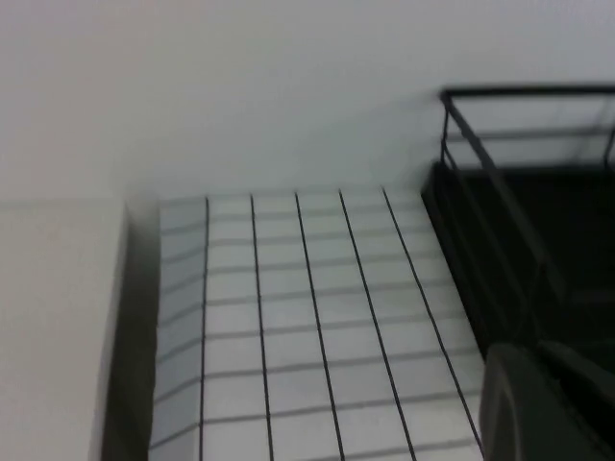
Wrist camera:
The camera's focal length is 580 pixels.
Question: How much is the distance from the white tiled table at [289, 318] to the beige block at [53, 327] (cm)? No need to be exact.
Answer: 20 cm

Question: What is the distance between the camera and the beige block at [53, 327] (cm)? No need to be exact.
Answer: 49 cm

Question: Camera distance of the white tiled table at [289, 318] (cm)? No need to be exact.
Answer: 50 cm

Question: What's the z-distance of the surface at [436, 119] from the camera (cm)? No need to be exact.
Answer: 60 cm

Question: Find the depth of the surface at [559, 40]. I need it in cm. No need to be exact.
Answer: 56 cm

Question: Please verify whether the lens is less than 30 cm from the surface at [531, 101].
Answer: no

